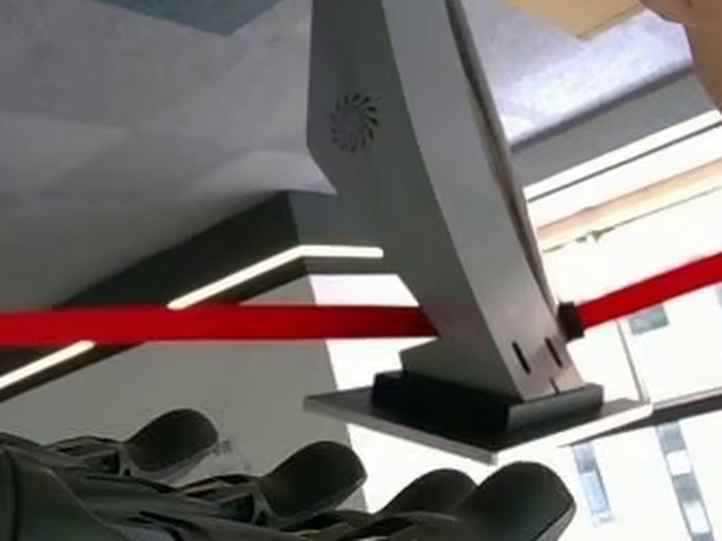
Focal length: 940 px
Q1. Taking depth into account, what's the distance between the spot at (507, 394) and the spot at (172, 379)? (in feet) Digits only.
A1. 8.9

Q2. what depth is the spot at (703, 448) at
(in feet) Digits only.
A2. 12.6

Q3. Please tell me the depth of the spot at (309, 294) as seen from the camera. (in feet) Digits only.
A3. 11.2

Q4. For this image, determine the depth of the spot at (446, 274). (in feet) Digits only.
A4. 4.4

